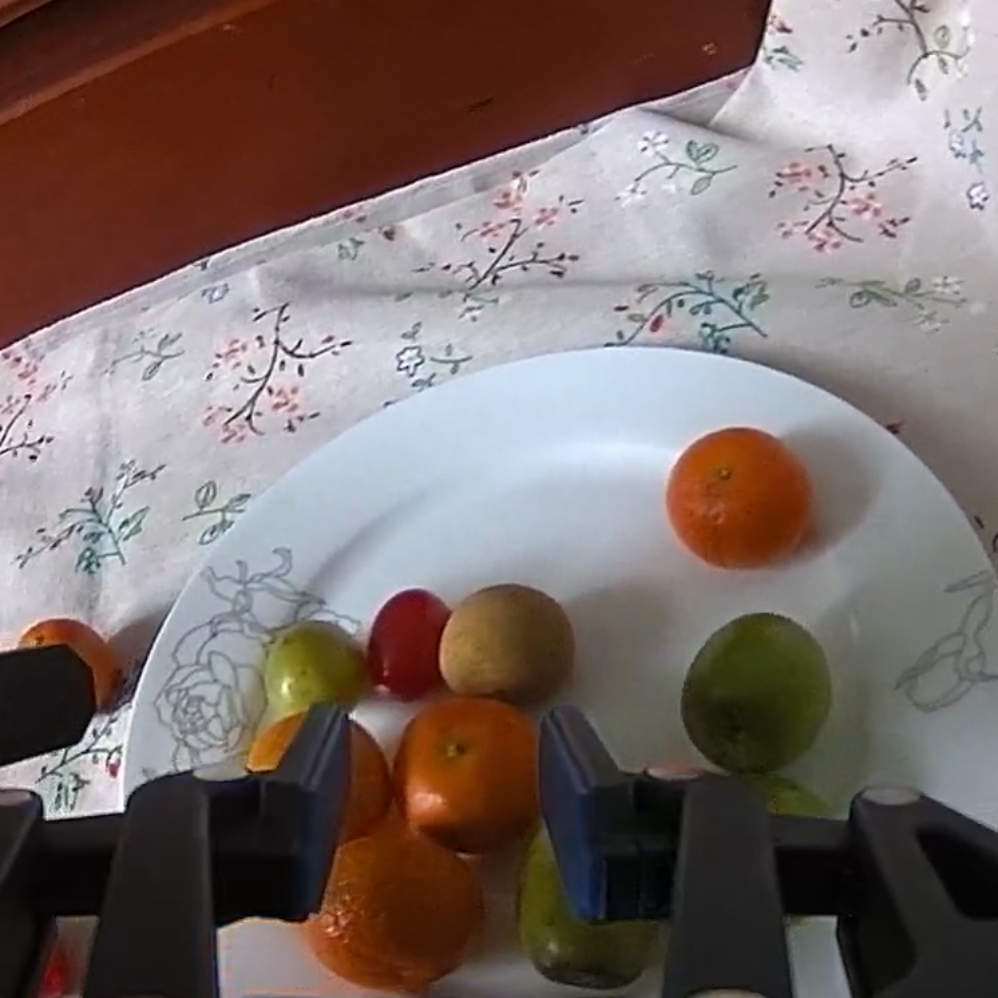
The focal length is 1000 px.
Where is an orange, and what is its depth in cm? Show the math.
Pixel: (733, 492)
Edge pixels: (666, 497), (814, 497)
Size in the image = 814 - 666 = 148 px
Actual size ≈ 3.3 cm
Depth = focal length · actual size / size in the image = 1000 · 3.3 / 148 = 22.3 cm
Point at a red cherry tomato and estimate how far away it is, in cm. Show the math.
Pixel: (407, 625)
Edge pixels: (400, 698), (413, 589)
Size in the image = √((413 - 400)² + (698 - 589)²) = 110 px
Actual size ≈ 2.6 cm
Depth = focal length · actual size / size in the image = 1000 · 2.6 / 110 = 23.6 cm
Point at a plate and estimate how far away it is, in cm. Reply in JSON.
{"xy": [526, 468], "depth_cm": 26.5}
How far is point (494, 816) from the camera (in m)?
0.19
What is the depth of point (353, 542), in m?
0.27
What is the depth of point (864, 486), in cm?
21.8
